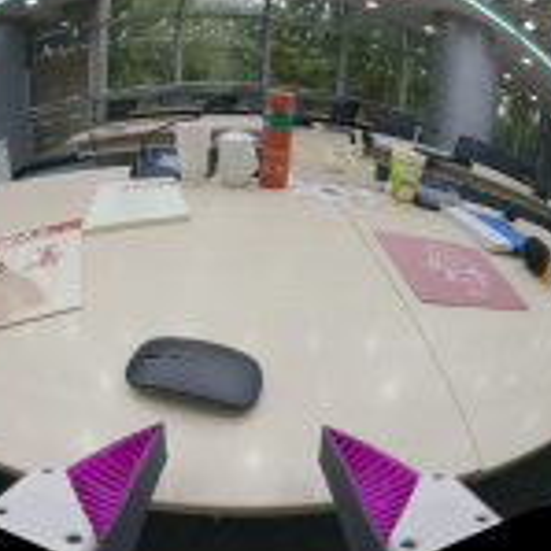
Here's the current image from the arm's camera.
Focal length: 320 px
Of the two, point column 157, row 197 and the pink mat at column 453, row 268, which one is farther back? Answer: point column 157, row 197
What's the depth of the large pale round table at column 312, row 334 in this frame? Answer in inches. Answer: 12.5
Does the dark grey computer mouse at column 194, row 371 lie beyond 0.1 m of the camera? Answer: yep
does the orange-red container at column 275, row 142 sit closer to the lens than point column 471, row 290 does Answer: nope
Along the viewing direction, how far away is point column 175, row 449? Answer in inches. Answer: 7.7
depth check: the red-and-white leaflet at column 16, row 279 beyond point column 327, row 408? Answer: yep
